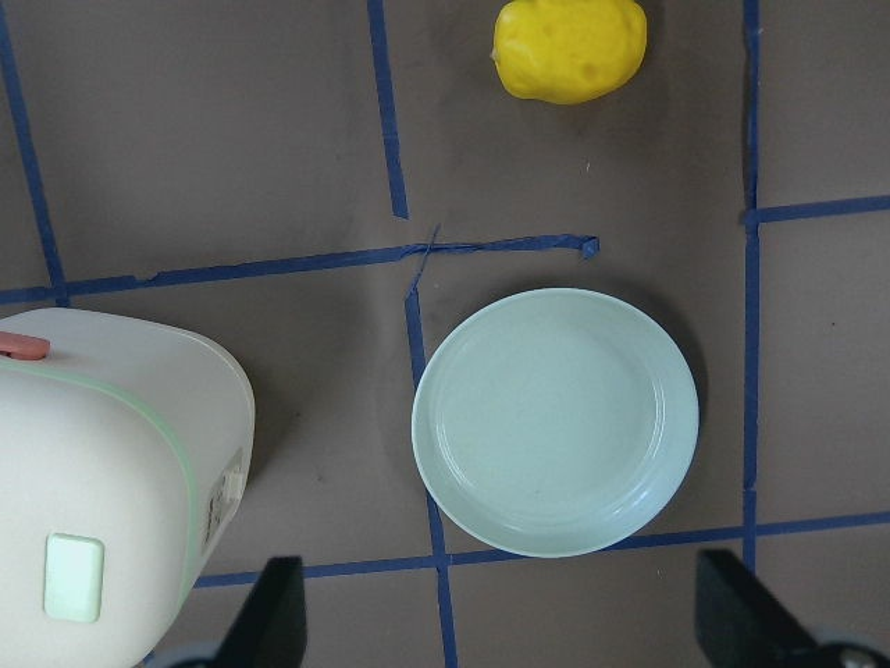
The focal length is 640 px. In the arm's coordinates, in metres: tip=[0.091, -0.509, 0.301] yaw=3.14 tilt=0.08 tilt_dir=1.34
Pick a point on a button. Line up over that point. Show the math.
Button: pixel (75, 557)
Going straight down, the gripper lands at: (474, 347)
Gap right in the picture ≈ -0.186 m
Gap up in the picture ≈ -0.062 m
Picture right, in the arm's axes = (cos(yaw), sin(yaw)) = (cos(3.14), sin(3.14)) = (-1.000, 0.002)
Picture up, in the arm's axes = (-sin(yaw), cos(yaw)) = (-0.002, -1.000)
Move = gap right × picture right + gap up × picture up = -0.186 × (-1.000, 0.002) + (-0.062) × (-0.002, -1.000) = (0.186, 0.062) m
Target = tip + move = (0.091, -0.509) + (0.186, 0.062) = (0.277, -0.447) m
Distance to move = √(0.186² + 0.062²) = 0.196 m
Already lined up (within 0.02 m)? 0.196 ≥ 0.02, so no
